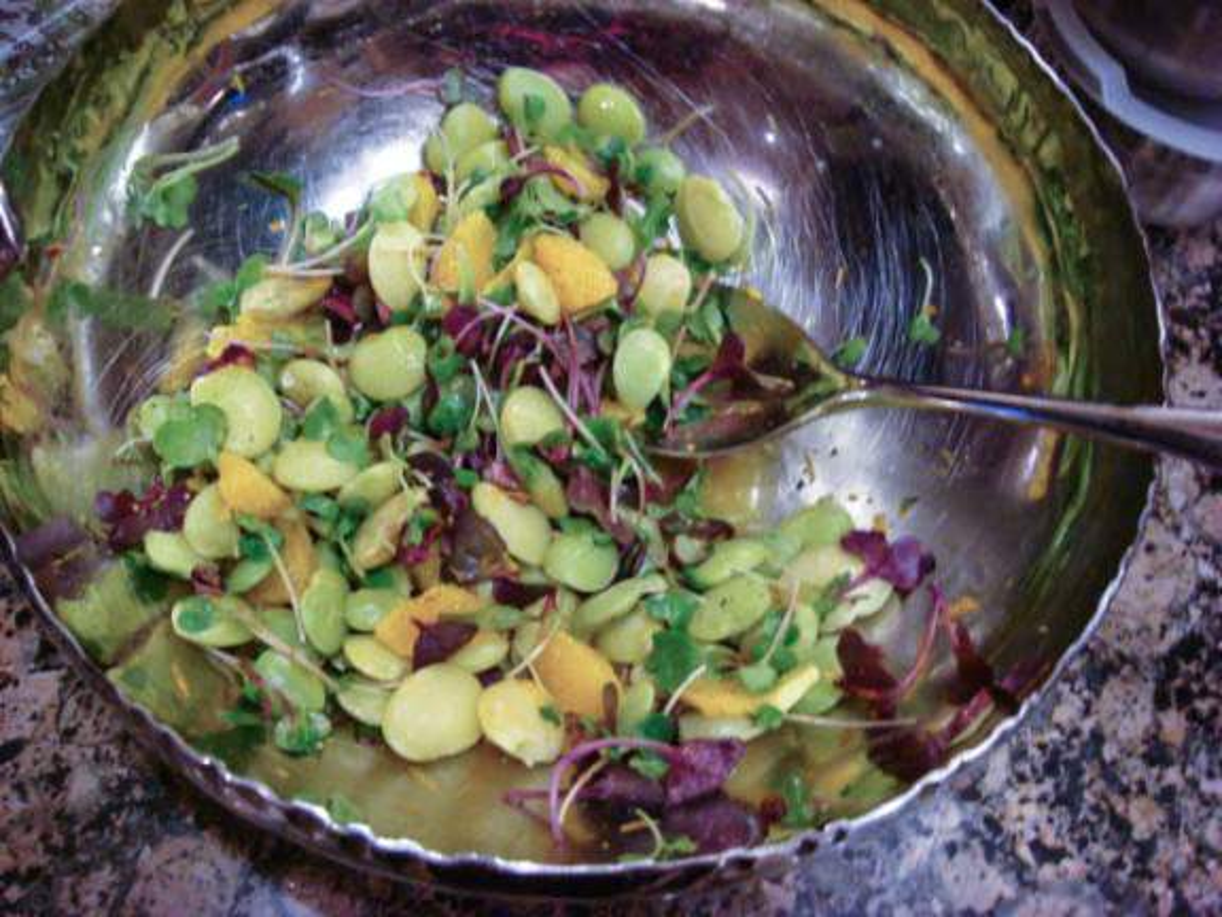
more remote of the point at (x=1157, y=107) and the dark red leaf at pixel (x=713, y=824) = point at (x=1157, y=107)
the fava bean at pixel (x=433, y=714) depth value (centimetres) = 39.9
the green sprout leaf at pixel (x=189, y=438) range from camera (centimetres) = 41.9
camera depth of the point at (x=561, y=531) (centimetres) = 42.9
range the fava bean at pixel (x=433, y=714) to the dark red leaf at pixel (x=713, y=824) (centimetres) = 6.0
